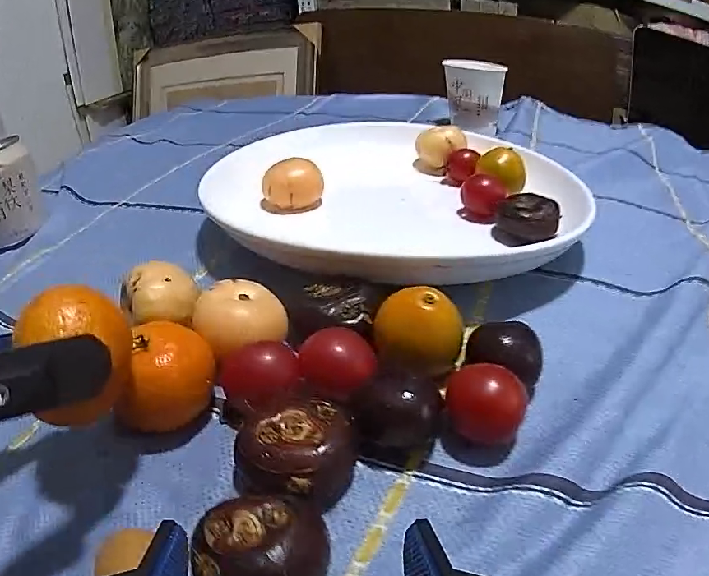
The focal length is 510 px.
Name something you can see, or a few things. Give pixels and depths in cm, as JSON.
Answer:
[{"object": "dark brown fruit", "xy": [260, 555], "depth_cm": 11.7}, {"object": "small yellow fruit", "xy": [124, 553], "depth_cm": 11.4}]

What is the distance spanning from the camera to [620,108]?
1.189 m

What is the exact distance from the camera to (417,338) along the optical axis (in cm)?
19.2

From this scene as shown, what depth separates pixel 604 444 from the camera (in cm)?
17.2

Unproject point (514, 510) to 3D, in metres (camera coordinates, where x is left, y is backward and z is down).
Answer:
(-0.055, -0.149, 0.070)

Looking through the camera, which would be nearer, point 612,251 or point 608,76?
point 612,251

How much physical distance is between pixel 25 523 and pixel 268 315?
12.8cm

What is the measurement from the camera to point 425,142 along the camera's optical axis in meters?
0.396

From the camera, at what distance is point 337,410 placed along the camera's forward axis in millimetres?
168

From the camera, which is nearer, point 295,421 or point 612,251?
point 295,421

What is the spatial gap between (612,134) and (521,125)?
0.137 metres

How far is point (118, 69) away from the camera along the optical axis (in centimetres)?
151.5

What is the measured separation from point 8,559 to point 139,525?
0.053 m

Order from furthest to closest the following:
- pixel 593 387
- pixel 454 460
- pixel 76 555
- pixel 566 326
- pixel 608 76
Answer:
pixel 608 76 > pixel 566 326 > pixel 593 387 > pixel 454 460 > pixel 76 555

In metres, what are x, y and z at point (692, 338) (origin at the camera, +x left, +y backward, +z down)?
(-0.182, -0.229, 0.016)

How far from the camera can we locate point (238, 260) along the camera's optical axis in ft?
0.993

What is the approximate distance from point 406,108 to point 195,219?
1.331 ft

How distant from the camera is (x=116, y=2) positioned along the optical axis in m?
1.413
